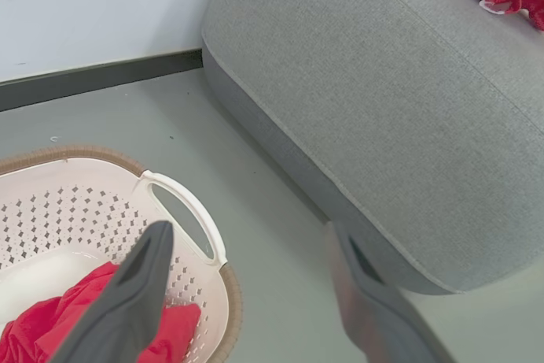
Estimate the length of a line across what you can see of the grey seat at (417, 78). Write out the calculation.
True size: about 33.6 cm
Edges: (302, 186), (487, 13)
Size in pixels = sqrt((487 - 302)^2 + (186 - 13)^2) = 253 px
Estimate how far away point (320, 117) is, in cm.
52.3
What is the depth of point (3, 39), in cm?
43.6
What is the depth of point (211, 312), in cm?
34.8
